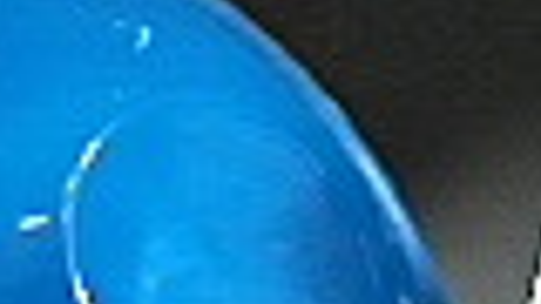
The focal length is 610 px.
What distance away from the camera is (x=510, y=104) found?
1.234 feet

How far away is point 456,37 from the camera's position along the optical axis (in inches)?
15.36

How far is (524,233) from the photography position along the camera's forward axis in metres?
0.375

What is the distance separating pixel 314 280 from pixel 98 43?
83 mm

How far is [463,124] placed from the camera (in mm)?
386

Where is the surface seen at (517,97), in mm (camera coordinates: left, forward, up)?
(-156, 375, 34)

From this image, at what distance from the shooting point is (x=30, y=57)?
16.7 cm

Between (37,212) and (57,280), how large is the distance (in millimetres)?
22

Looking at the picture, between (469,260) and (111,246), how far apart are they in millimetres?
264

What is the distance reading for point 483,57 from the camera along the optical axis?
1.258ft

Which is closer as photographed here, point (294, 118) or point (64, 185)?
point (294, 118)

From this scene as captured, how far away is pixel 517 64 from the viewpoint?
375mm

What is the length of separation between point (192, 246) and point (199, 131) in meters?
0.033

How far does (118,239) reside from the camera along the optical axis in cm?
19.0

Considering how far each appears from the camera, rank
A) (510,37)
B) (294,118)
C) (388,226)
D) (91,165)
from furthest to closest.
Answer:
1. (510,37)
2. (91,165)
3. (294,118)
4. (388,226)

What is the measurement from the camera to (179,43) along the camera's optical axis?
15.4 centimetres

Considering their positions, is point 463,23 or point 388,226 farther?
point 463,23

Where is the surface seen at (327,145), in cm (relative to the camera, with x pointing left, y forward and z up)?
(-1.1, 11.9, 0.1)

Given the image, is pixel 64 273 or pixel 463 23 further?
pixel 463 23

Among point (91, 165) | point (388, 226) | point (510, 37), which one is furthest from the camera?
point (510, 37)

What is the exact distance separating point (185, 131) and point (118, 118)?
0.023 metres

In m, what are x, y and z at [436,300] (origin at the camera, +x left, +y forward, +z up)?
(-0.027, 0.102, -0.024)

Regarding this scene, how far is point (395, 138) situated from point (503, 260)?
0.331 feet
